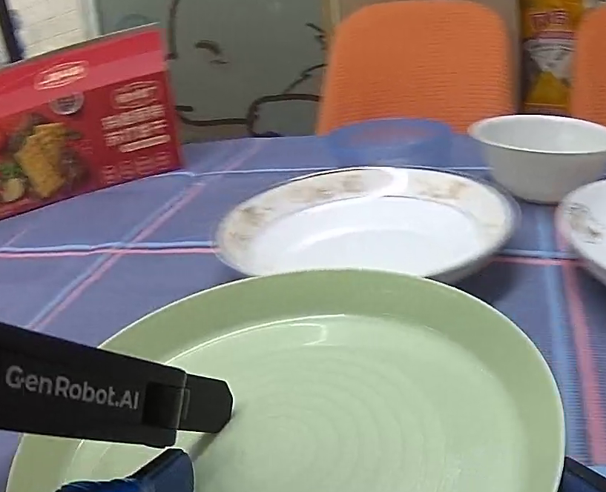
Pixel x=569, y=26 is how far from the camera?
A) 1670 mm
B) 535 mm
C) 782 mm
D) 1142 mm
D)
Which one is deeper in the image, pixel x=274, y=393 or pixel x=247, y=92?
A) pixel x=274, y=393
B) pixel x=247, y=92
B)
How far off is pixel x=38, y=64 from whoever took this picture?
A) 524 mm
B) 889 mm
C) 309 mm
A)
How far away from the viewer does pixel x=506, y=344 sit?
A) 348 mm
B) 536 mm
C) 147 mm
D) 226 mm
C)
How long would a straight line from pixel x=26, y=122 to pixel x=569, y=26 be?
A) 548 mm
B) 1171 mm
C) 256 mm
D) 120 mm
B)
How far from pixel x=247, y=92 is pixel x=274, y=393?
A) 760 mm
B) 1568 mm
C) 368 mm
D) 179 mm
B)
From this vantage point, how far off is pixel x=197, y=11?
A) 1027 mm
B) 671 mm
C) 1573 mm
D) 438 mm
C)
